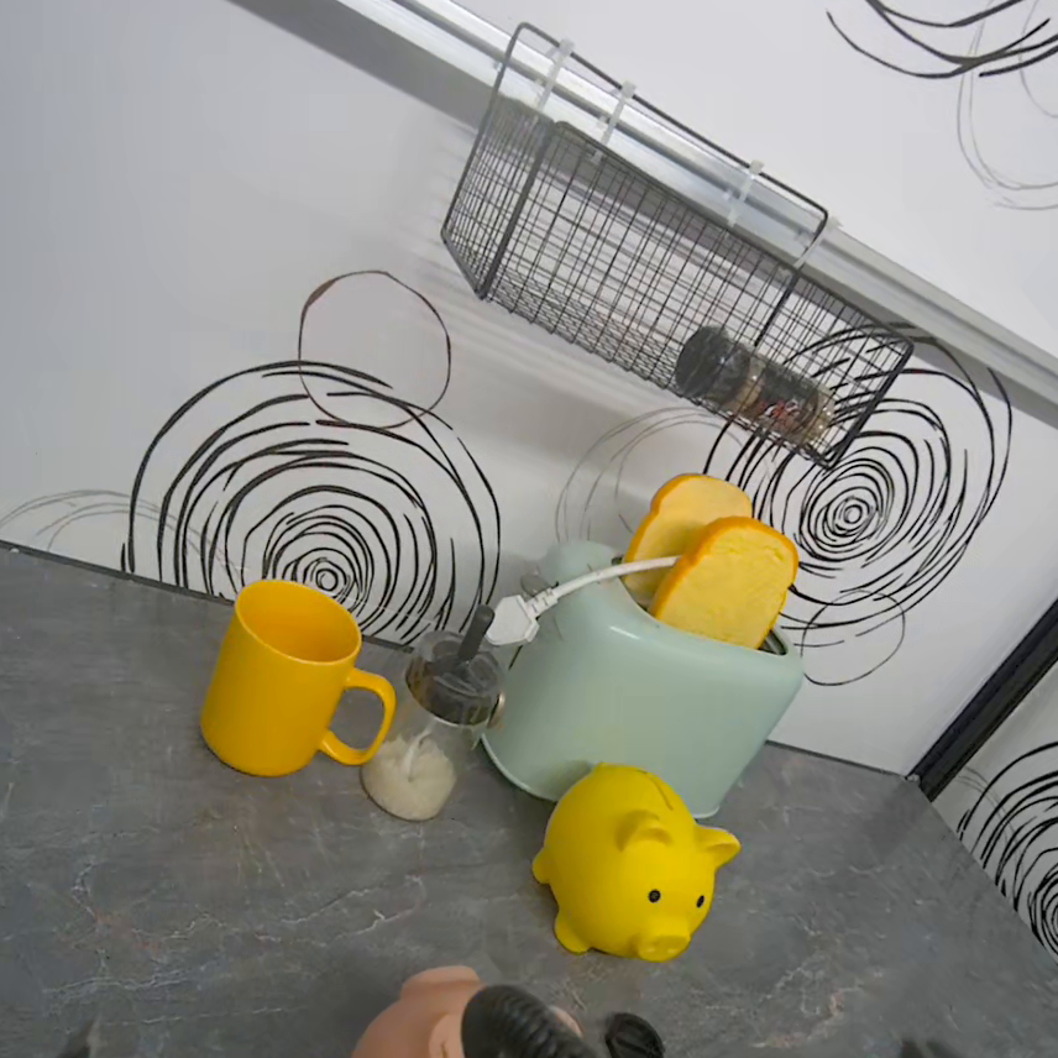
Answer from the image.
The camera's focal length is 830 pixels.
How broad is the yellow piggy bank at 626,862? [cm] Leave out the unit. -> 11.0
